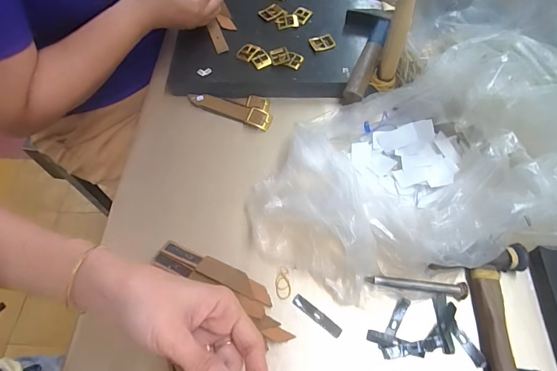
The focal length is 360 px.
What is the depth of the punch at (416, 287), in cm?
35.5
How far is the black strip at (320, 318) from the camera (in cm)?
34.8
